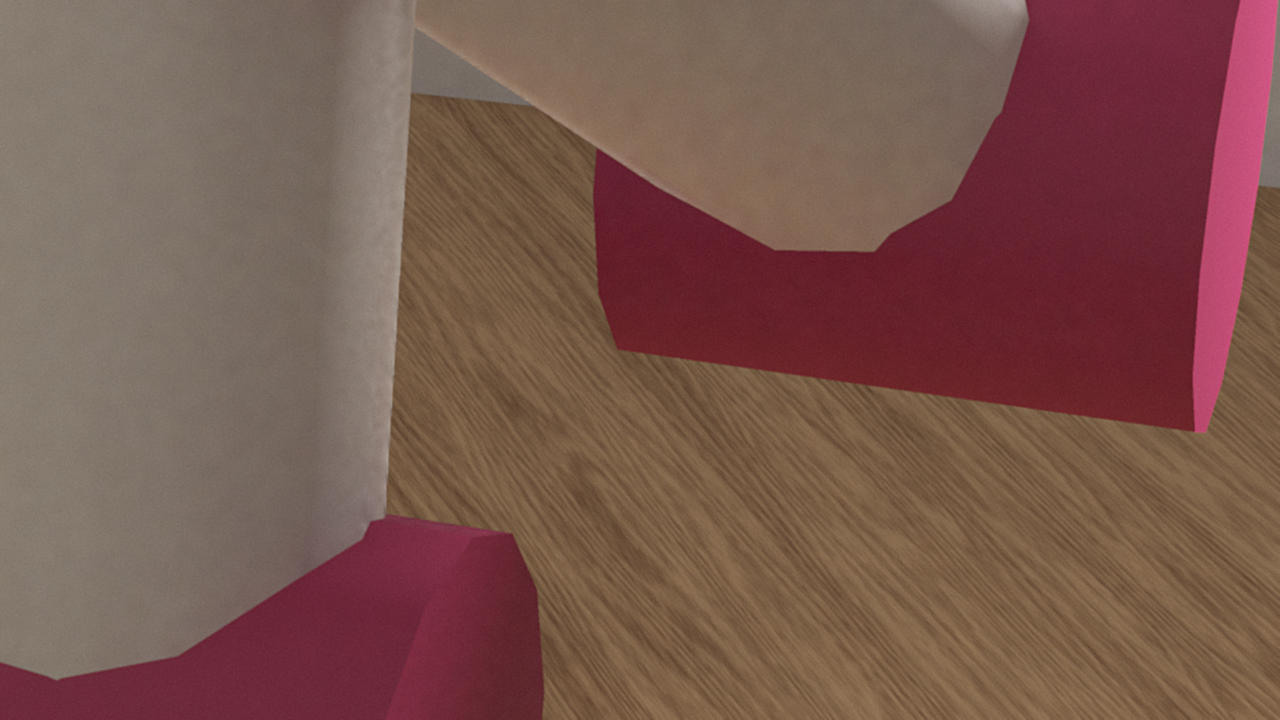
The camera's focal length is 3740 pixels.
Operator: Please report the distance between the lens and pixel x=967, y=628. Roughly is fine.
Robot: 2.3m.
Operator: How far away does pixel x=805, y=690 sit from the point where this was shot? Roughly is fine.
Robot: 2.2m.
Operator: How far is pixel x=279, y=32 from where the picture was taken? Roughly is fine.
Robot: 0.5m.
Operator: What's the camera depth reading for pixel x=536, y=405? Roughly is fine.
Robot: 2.6m.
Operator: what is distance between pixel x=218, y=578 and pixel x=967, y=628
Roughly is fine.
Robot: 1.8m.
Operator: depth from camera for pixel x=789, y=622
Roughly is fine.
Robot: 2.3m.
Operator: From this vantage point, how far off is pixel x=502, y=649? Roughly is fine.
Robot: 0.6m.
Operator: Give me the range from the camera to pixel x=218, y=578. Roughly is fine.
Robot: 0.5m.
